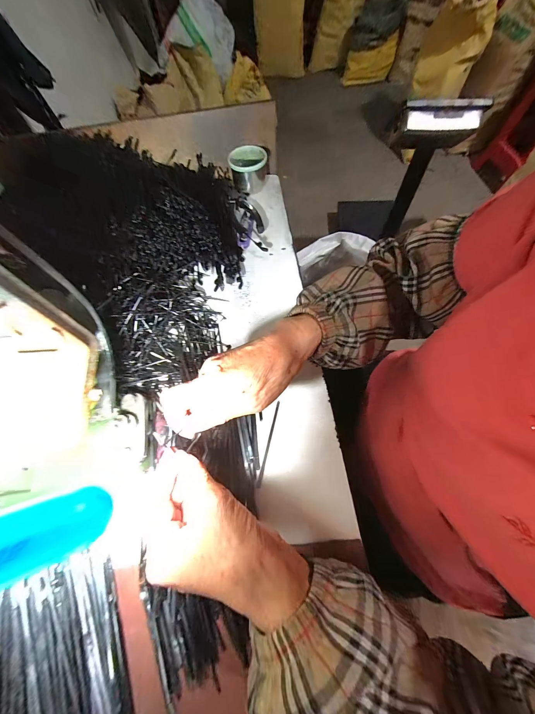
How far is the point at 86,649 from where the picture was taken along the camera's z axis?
229mm

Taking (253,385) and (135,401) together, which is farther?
(135,401)

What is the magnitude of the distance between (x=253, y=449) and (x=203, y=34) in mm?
2586

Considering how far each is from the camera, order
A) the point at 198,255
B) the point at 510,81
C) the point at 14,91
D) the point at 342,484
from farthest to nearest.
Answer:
the point at 510,81 > the point at 14,91 > the point at 198,255 > the point at 342,484

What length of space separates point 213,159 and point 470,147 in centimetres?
209.8

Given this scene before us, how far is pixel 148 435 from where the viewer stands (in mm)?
308

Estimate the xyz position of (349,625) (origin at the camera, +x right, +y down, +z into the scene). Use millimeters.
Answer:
(48, 156, 152)

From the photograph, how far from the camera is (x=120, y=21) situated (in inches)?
49.50

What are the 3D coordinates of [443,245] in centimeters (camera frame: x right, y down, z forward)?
(17.3, -11.0, 25.7)

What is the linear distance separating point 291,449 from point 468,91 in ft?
8.898

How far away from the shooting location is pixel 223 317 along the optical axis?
389 mm

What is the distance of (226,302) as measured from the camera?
400mm

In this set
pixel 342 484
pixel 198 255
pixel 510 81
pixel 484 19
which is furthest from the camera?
pixel 510 81

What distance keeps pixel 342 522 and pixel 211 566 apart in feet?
0.524

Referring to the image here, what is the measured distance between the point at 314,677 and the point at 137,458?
0.235m

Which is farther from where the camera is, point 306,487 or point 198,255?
point 198,255

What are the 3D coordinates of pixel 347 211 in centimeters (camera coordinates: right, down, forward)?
(48.7, -88.4, 159.3)

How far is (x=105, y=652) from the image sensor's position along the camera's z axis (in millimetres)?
231

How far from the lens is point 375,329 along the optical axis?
26.9 centimetres

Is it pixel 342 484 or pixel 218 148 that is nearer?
pixel 342 484

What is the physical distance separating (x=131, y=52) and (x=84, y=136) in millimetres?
1738

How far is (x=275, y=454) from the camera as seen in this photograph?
0.993 feet

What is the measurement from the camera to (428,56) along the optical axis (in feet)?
4.800
